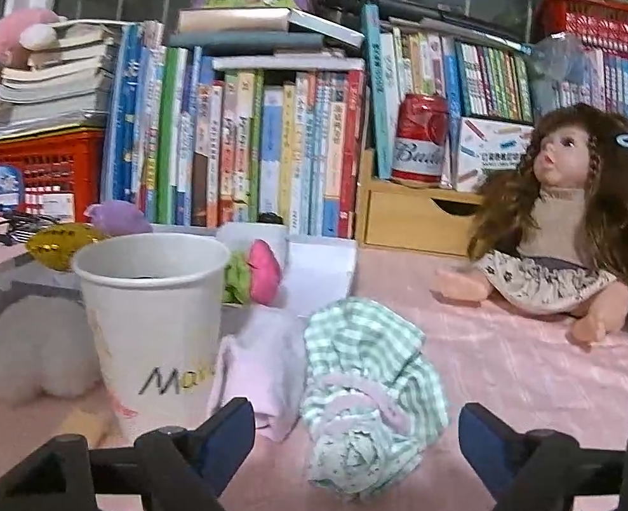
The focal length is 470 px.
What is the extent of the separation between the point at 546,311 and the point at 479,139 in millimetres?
266

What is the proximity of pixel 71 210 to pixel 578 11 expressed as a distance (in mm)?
774

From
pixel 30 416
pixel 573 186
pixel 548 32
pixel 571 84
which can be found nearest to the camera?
pixel 30 416

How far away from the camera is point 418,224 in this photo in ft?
1.925

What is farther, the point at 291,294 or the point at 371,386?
the point at 291,294

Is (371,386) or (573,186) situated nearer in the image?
(371,386)

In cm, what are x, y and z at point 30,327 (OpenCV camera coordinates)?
(-16.1, 3.7, 23.0)

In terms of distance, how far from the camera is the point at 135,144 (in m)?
0.613

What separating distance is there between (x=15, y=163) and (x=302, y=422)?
63.5 cm

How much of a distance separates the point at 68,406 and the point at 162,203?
1.488ft

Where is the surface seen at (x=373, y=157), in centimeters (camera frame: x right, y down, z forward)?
(7.8, -13.0, 61.9)

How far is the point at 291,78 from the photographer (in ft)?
1.998

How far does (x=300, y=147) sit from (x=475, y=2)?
18.67 inches

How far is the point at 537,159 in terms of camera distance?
0.439m

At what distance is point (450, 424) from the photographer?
242 millimetres

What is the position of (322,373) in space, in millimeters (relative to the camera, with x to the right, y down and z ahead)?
(3, 54, 214)

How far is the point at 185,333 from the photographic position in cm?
19.3

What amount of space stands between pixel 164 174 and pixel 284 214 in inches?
7.06

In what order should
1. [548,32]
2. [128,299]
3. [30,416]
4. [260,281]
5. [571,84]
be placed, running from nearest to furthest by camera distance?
1. [128,299]
2. [30,416]
3. [260,281]
4. [571,84]
5. [548,32]

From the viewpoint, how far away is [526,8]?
29.33 inches

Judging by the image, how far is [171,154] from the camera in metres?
0.631

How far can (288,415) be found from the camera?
0.226 meters

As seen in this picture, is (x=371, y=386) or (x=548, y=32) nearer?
(x=371, y=386)
